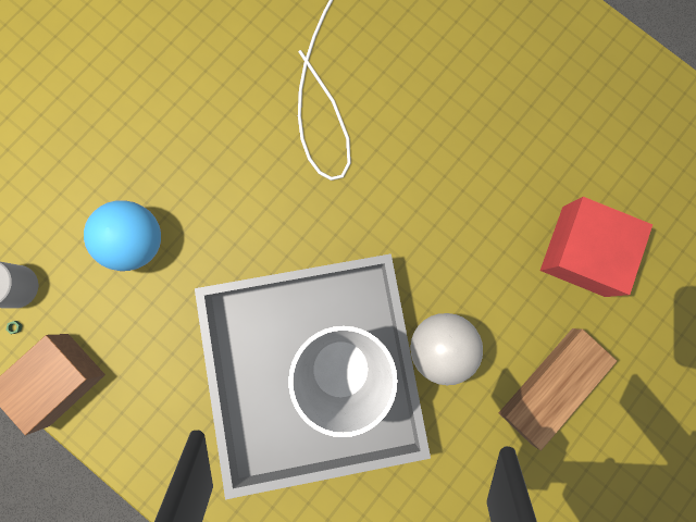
Q1. Which way, and how far, should the hand shift sideways to be centered on the tray at [263, 356]? A rough figure will do. Don't use digits.
A1. Left: eight centimetres

Q2. Would the gripper still be short of the tray at [263, 356] after advancing 33 centimetres in the direction it points? Reply YES or NO.
A2. NO

Q3. in gripper-cam coordinates, is the surface at [512, 78] an up move or a down move?
A3. Up

Q4. 10 centimetres forward along the gripper axis — would that still leave it short of the ball at [122, 235]? Reply YES or NO.
A4. YES

Q5. How far should the hand move laterally to line up with the ball at [122, 235]? A rough figure will do. Don't use digits.
A5. Left: eighteen centimetres

Q6. How far does the ball at [446, 349] sit to either side of the jaws? A rough figure will do. Don't use digits.
A6. Right: six centimetres

Q7. Estimate how much forward motion is left before the fingertips draw level with the block at [596, 248]. A rough figure will do. Don't use digits.
A7. Twenty-eight centimetres

Q8. tool tip to the cylinder at [16, 285], distance please
A rough figure will do. Don't use digits.
A8. Thirty-seven centimetres

